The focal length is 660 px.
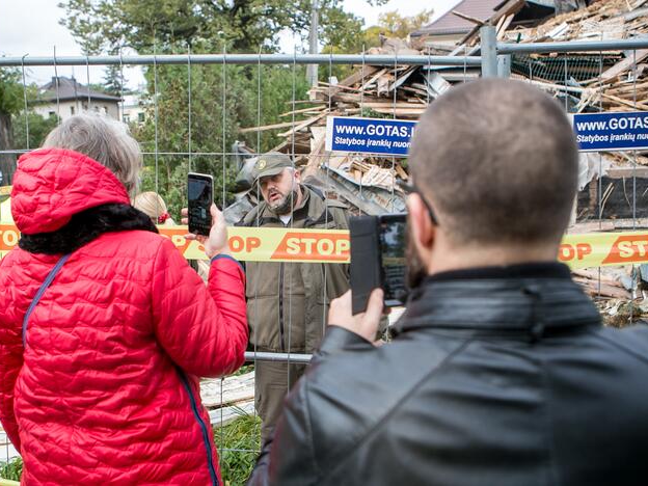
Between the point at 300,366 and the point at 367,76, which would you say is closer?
the point at 300,366

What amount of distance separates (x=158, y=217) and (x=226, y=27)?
1052 inches

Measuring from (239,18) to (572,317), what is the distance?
31.9 metres

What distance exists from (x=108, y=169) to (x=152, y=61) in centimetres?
134

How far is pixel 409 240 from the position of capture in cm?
122

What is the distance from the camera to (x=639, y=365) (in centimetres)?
107

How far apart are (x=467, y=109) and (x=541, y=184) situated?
0.56 ft

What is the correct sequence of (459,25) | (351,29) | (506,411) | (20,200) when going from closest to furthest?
(506,411) < (20,200) < (351,29) < (459,25)

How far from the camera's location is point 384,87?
10466mm

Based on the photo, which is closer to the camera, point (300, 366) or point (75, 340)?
point (75, 340)

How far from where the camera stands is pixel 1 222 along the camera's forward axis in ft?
11.3

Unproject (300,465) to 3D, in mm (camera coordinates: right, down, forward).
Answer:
(-39, 370, 1100)

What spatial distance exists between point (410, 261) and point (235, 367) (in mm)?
1087

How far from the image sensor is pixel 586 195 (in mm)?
8586

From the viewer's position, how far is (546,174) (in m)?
1.09

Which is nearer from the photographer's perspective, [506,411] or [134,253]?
[506,411]

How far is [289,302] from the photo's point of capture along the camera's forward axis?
13.5 ft

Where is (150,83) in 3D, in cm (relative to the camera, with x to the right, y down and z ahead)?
(-333, -305, 1253)

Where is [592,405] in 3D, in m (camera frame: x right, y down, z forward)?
(0.40, 0.24, 1.02)

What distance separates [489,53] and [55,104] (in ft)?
7.27

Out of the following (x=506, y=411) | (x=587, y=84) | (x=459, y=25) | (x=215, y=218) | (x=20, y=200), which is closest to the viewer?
(x=506, y=411)

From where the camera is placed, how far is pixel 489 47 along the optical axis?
313 centimetres

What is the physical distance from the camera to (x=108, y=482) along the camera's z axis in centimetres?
195
